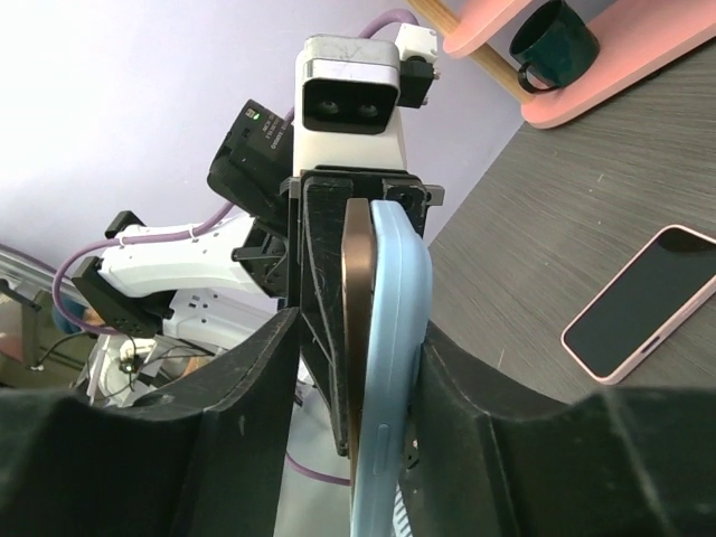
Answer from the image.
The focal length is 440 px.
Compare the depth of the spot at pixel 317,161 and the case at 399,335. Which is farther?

the spot at pixel 317,161

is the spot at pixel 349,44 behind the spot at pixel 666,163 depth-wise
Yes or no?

no

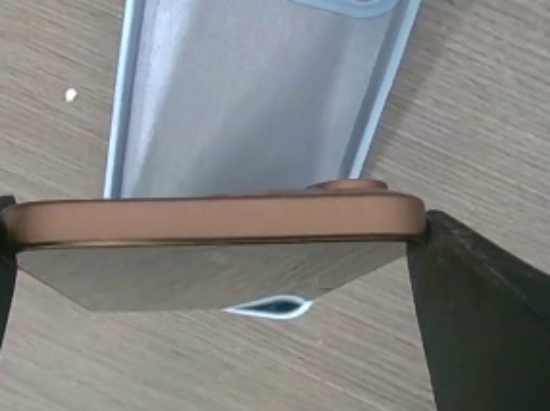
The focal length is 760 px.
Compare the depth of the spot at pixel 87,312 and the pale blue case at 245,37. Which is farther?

the spot at pixel 87,312

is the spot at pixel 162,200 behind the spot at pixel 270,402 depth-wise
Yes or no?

no

